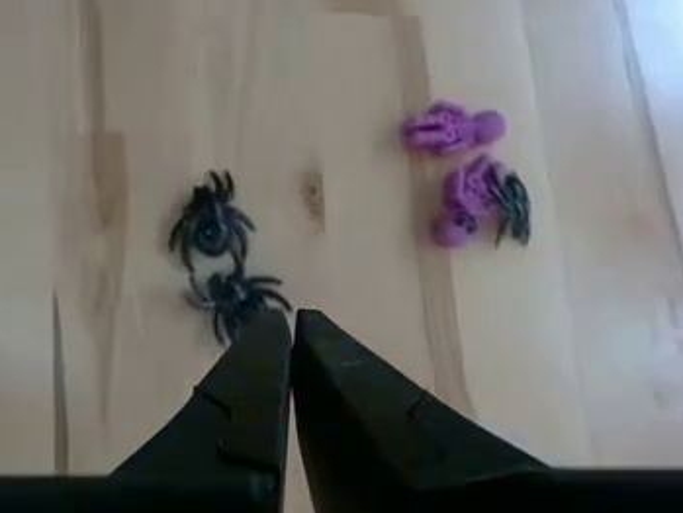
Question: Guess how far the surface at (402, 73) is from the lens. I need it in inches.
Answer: 9 inches

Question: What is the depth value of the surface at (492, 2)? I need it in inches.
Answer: 10 inches

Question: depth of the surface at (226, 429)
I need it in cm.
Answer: 7 centimetres

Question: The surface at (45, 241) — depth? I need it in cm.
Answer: 18 centimetres

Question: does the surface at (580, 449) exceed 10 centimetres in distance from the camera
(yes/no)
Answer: yes

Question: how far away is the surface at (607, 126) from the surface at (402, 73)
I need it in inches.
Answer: 3 inches

